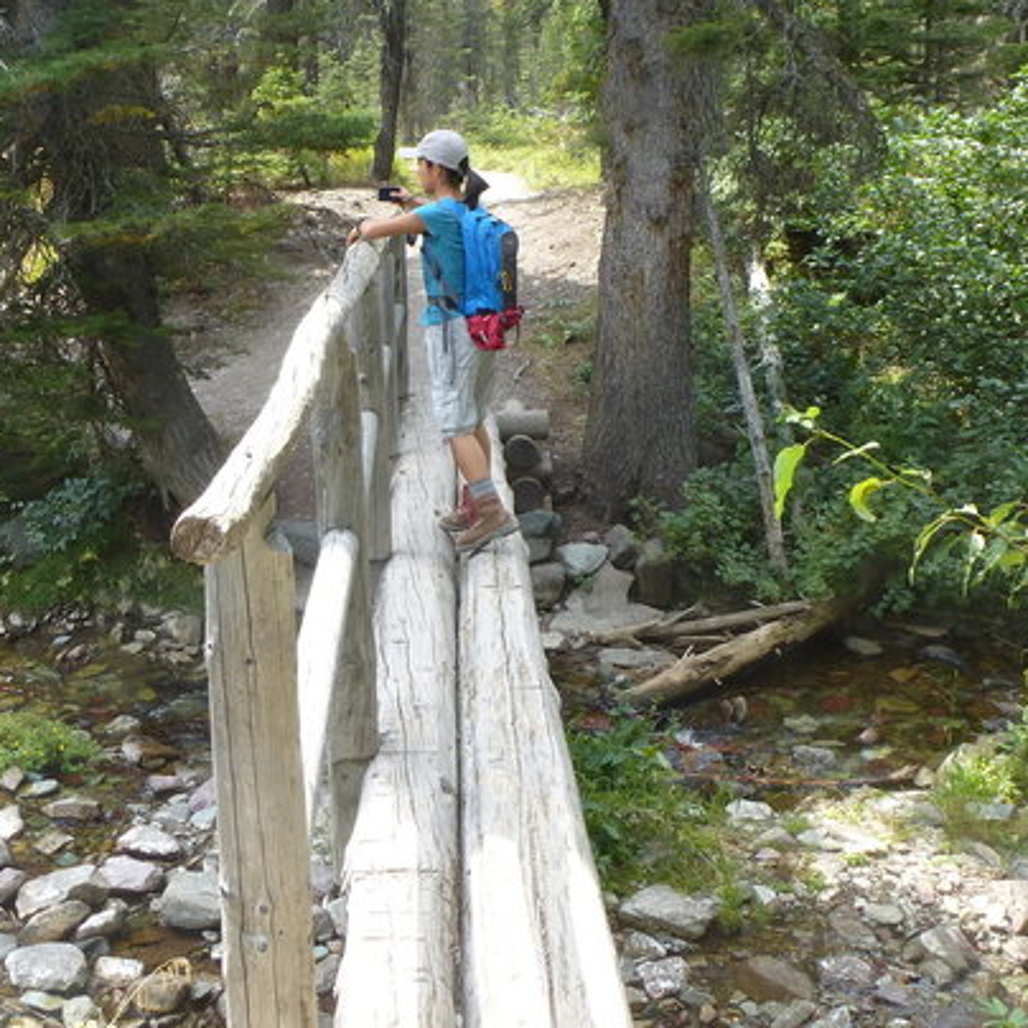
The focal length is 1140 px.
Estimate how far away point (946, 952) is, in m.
5.22
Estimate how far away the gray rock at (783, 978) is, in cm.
512.1
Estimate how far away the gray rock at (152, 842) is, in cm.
683.2
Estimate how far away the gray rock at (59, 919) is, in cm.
607.8
